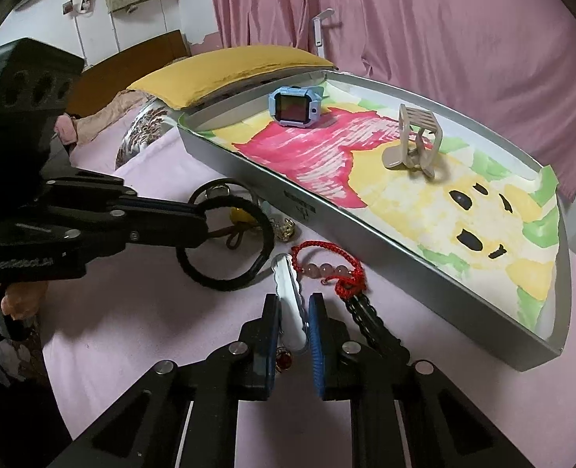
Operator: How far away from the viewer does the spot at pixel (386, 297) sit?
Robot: 12 centimeters
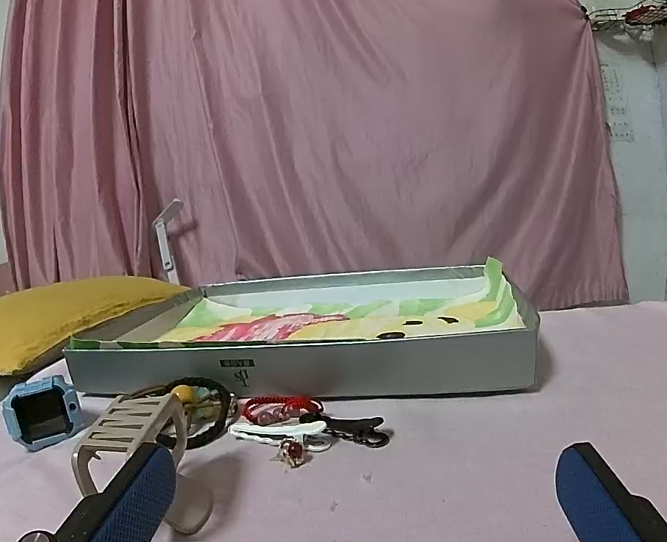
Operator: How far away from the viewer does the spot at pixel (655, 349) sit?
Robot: 27 centimeters
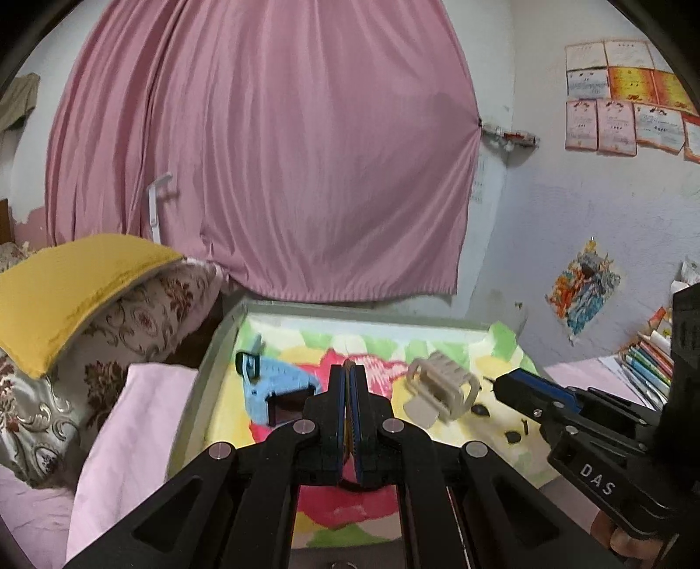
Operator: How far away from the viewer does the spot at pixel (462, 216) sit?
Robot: 126 centimeters
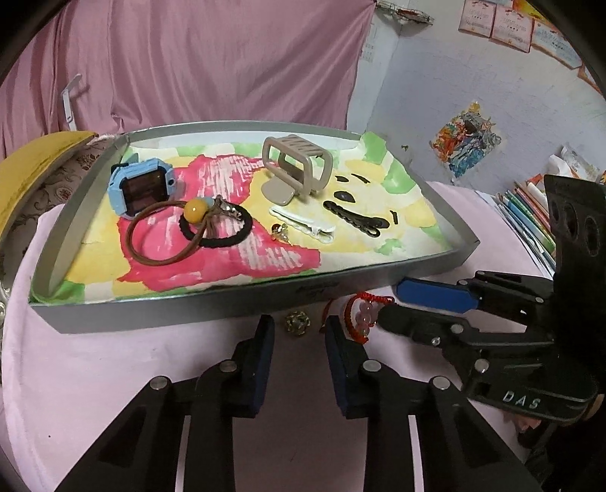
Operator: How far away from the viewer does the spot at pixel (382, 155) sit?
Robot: 29 centimeters
